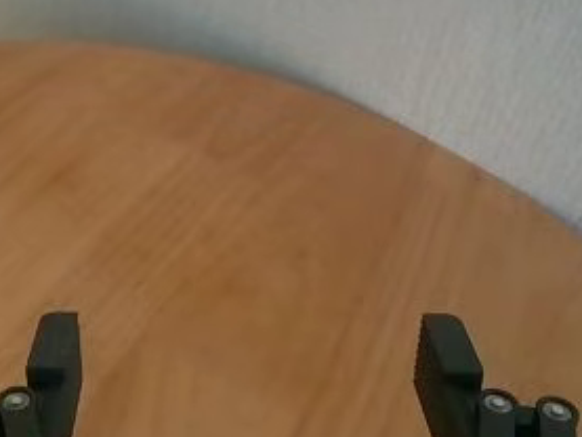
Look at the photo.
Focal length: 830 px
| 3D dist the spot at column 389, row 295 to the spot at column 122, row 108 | 19.5 centimetres |
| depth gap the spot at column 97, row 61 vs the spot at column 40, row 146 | 8.0 centimetres |
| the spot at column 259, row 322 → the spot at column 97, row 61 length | 23.1 centimetres |
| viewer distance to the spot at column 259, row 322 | 38.6 centimetres |
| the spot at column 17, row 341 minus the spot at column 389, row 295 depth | -7.7 centimetres |
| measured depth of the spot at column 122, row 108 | 49.2 centimetres |
